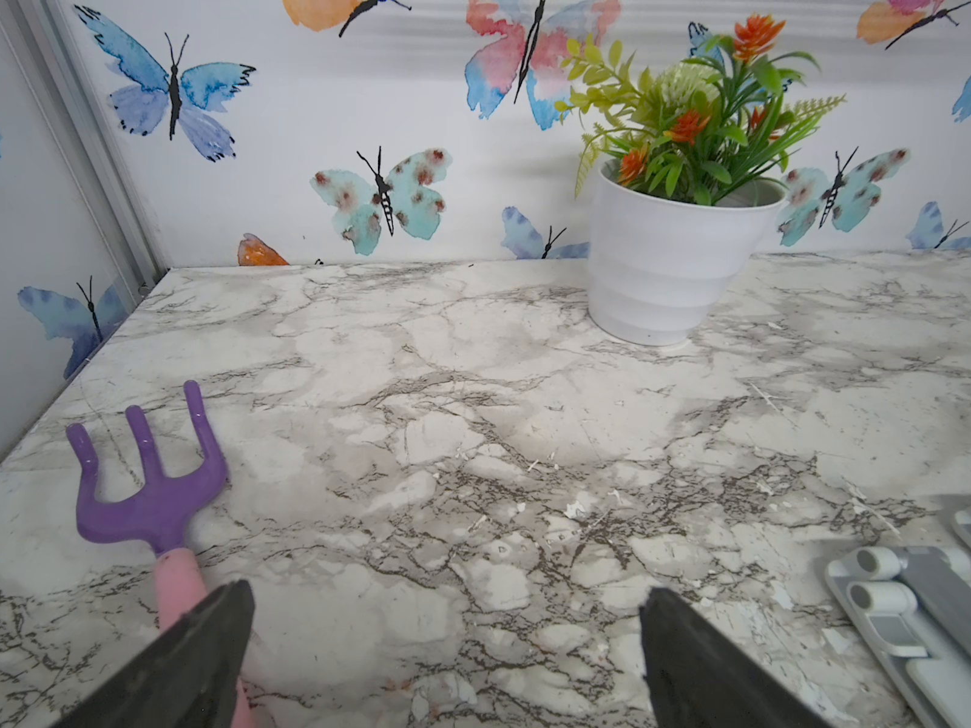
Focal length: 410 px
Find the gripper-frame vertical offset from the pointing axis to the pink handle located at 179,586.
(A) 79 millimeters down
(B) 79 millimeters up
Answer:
A
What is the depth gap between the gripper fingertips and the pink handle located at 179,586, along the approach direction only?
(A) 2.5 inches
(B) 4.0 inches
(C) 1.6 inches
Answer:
A
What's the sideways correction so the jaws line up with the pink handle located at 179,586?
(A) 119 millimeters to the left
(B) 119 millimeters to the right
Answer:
A
